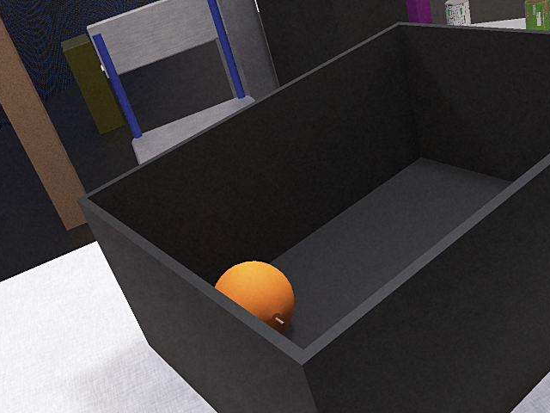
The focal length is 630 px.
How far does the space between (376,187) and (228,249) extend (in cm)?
20.9

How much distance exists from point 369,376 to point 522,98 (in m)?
0.388

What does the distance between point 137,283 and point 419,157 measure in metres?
0.410

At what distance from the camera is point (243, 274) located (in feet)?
1.746

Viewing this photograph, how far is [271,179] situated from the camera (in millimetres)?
635

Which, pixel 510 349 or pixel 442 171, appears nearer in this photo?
pixel 510 349

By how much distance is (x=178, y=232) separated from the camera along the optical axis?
58.4cm

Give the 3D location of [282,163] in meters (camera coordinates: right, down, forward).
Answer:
(0.007, -0.043, 0.638)

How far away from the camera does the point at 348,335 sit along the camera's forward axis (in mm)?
311

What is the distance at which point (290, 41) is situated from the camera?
6.948 ft

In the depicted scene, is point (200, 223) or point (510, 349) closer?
point (510, 349)

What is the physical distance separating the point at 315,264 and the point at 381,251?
0.067m

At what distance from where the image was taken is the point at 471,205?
2.155ft

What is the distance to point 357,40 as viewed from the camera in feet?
5.720

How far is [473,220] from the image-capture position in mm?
355

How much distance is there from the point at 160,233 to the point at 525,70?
373mm

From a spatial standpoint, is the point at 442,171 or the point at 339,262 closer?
the point at 339,262

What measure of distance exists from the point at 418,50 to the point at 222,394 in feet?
1.394

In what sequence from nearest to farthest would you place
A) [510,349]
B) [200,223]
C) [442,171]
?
[510,349] < [200,223] < [442,171]

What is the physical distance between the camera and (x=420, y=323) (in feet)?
1.135

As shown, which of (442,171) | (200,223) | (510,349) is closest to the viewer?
(510,349)

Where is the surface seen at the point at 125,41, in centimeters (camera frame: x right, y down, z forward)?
(-47.3, -52.2, 197.5)

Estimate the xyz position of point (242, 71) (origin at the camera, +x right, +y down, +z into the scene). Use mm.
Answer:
(-130, -541, 2515)
